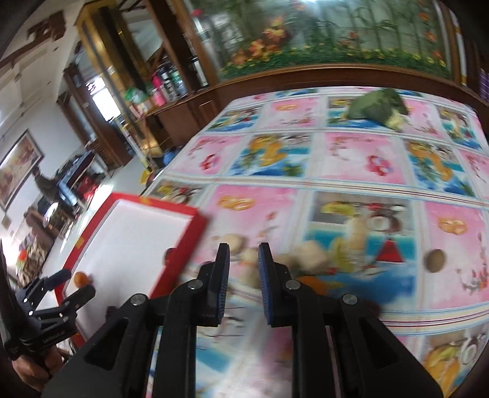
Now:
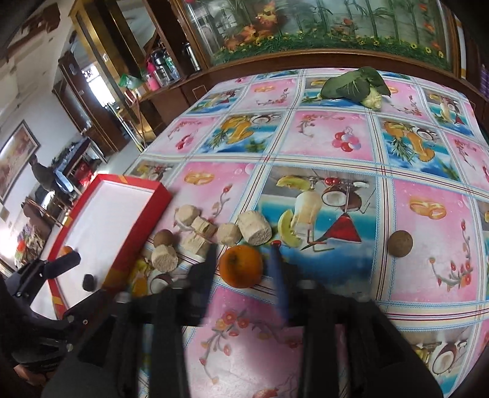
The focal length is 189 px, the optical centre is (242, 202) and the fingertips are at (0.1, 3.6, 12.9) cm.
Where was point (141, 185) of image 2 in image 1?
[171, 209]
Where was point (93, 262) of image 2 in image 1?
[115, 292]
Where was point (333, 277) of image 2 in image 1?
[384, 296]
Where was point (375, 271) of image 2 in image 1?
[417, 286]
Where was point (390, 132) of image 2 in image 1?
[414, 154]
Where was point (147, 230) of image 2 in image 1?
[183, 261]
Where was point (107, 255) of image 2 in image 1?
[130, 285]
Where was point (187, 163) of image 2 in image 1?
[219, 185]
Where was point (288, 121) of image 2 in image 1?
[319, 143]
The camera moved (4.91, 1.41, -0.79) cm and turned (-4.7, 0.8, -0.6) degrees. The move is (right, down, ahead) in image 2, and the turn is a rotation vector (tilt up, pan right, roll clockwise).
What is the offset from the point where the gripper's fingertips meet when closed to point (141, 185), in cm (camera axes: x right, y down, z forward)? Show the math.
Same point in image 1: (171, 209)
Lens distortion: too large to triangulate
Depth by eye ≈ 27.0 cm
Right of the camera ≈ -16.0 cm
Down from the camera ≈ -2.6 cm
Offset = (right, down, depth) - fingertips = (-16.0, -2.6, 27.0) - (0.1, 3.6, 12.9) = (-16.1, -6.2, 14.1) cm
Between the fingers? no
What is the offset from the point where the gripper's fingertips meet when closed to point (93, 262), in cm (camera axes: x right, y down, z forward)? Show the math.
Same point in image 1: (115, 292)
Lens distortion: too large to triangulate
Depth by eye ≈ 21.3 cm
Right of the camera ≈ -23.0 cm
Down from the camera ≈ 9.4 cm
Offset = (right, down, depth) - fingertips = (-23.0, 9.4, 21.3) - (0.1, 3.6, 12.9) = (-23.1, 5.8, 8.4) cm
Between the fingers? no
